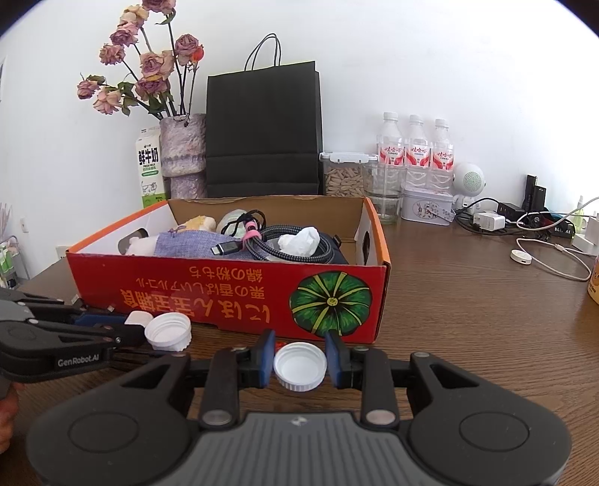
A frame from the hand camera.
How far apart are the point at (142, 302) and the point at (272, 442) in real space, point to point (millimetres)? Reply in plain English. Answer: In the real scene, the point at (142, 302) and the point at (272, 442) are separated by 237 millimetres, point to point.
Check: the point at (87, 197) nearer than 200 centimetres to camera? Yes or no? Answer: Yes
